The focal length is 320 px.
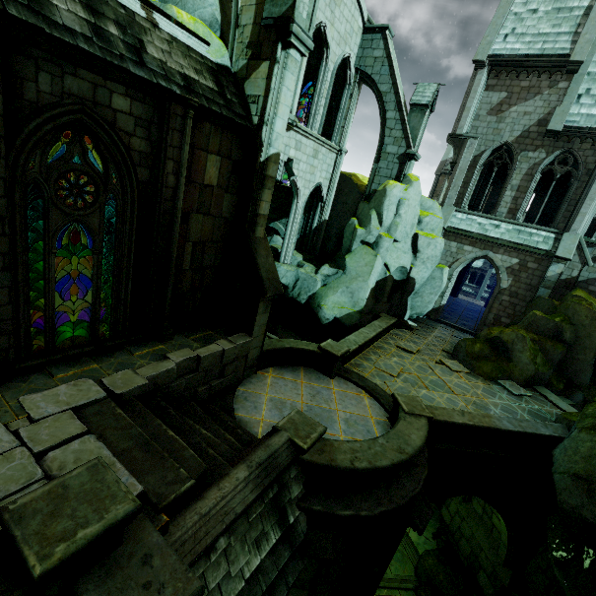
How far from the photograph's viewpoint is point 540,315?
53.2ft

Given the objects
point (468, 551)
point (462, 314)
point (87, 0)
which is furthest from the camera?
point (462, 314)

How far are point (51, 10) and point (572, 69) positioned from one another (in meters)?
23.6

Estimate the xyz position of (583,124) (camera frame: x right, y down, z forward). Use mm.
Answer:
(15468, -9376, 17146)

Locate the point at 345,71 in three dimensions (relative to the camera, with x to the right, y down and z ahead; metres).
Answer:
(2.76, -13.12, 18.32)

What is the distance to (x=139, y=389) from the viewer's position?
21.4ft

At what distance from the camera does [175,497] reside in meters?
4.58

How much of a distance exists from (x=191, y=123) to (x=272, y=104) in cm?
242

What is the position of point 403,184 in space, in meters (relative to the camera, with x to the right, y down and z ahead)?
(5.77, -6.18, 17.25)

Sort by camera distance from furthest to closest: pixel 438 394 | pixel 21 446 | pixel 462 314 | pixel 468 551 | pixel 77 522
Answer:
pixel 462 314 → pixel 468 551 → pixel 438 394 → pixel 21 446 → pixel 77 522

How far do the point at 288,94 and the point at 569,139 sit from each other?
1852 centimetres

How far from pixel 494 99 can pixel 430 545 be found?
24.8m

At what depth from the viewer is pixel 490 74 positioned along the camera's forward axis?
19371mm

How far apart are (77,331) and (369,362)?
35.3ft

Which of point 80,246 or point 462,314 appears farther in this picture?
point 462,314

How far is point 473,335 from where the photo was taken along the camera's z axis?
21.0 meters

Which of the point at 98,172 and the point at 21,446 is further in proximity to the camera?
the point at 98,172

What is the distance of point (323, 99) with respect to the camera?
56.4 ft

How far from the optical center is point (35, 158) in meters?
5.24

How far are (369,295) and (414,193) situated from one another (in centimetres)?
624

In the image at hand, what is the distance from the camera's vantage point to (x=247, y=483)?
18.4 feet

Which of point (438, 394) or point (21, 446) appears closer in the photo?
point (21, 446)

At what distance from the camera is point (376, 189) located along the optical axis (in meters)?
17.8
